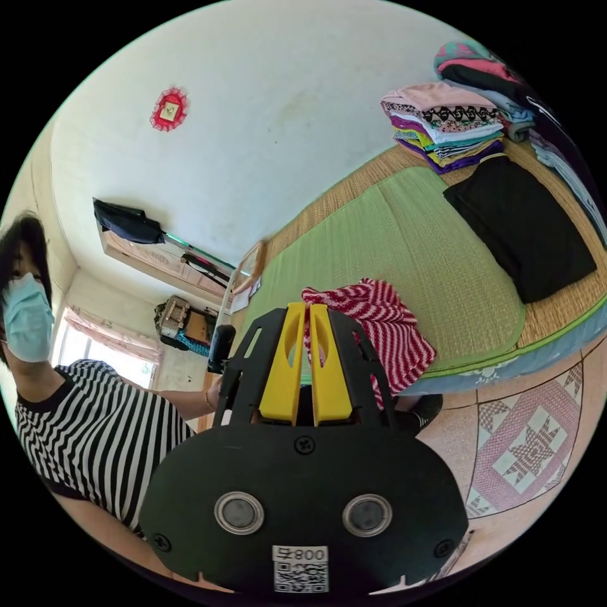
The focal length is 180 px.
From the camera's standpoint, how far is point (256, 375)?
7.0cm

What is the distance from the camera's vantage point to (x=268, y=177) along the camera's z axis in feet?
2.10

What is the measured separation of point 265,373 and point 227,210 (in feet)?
3.25

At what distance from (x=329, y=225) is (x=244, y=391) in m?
0.61

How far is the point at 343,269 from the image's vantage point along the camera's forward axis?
18.14 inches

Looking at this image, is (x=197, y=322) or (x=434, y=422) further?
(x=197, y=322)

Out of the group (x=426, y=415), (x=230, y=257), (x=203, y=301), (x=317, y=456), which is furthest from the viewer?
(x=203, y=301)

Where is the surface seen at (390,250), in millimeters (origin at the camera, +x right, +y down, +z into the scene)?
(189, -133, 359)

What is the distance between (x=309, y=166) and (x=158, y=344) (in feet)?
8.46

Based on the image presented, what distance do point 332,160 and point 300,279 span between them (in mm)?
514

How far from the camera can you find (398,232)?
354mm

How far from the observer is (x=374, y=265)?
38.3cm

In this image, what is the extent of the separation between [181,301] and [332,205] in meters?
1.86

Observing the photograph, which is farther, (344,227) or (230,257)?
(230,257)

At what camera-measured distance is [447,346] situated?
0.704ft

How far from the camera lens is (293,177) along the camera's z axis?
25.21 inches

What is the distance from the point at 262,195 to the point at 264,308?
0.54m

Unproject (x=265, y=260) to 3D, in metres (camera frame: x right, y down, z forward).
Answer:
(-0.222, -0.264, 0.913)

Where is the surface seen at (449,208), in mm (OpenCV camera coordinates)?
(301, -211, 263)

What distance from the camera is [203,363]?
219.3cm

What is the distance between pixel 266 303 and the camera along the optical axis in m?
0.71

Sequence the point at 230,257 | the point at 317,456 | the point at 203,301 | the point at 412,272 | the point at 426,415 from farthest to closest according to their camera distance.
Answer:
the point at 203,301 > the point at 230,257 > the point at 426,415 > the point at 412,272 > the point at 317,456

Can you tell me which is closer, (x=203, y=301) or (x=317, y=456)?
(x=317, y=456)
